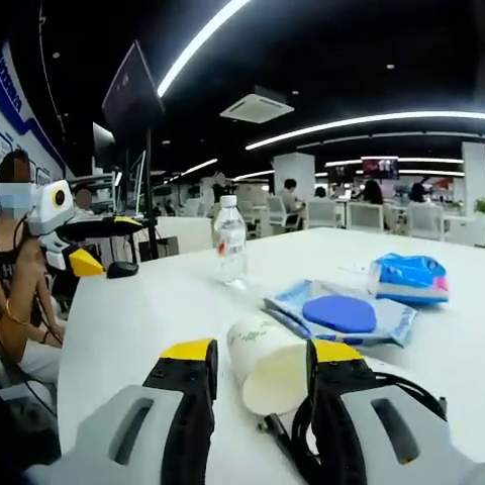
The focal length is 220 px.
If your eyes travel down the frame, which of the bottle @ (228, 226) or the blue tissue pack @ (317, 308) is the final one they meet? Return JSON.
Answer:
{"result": "the blue tissue pack"}
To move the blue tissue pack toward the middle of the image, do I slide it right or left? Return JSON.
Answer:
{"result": "left"}
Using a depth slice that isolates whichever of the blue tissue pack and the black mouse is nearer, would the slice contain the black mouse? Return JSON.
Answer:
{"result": "no"}
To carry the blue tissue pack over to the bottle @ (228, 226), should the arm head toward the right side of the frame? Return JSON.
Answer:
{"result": "no"}
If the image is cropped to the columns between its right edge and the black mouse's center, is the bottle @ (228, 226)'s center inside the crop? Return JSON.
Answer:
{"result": "yes"}
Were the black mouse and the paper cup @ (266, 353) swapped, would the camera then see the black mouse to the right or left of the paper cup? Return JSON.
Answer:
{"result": "right"}
